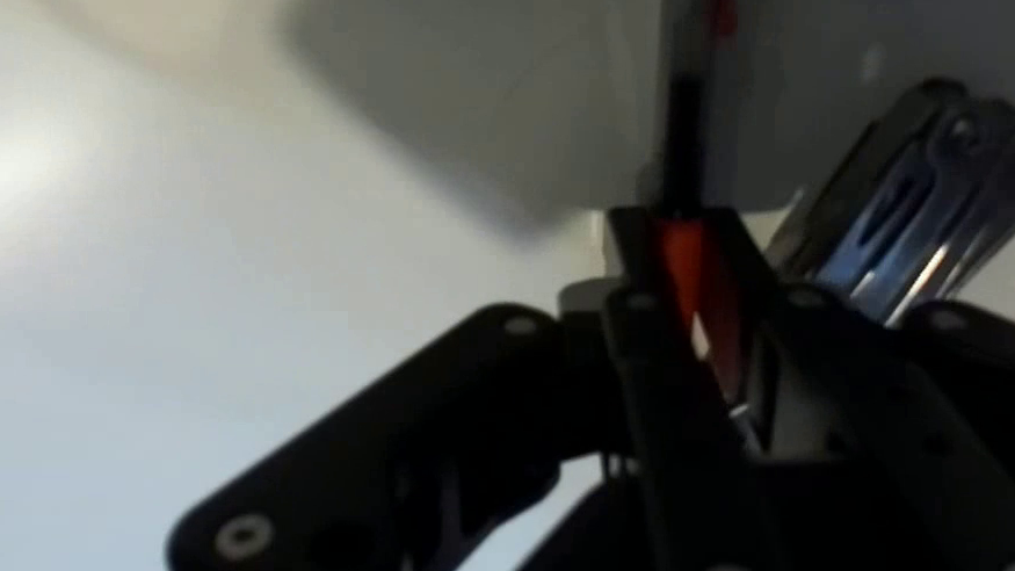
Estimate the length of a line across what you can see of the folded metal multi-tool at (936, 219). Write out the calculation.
Real size: about 3.3 cm
Edges: (856, 144), (984, 264)
Size in pixels = sqrt((984 - 856)^2 + (264 - 144)^2) = 175 px
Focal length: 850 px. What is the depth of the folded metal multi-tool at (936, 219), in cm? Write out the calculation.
Depth = focal length * real size / size in pixels = 850 * 3.3 / 175 = 16.0 cm
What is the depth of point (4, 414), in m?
0.205
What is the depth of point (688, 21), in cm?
15.4
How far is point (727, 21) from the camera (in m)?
0.158
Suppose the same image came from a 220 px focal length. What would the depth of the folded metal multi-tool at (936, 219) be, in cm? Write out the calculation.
Depth = focal length * real size / size in pixels = 220 * 3.3 / 175 = 4.1 cm
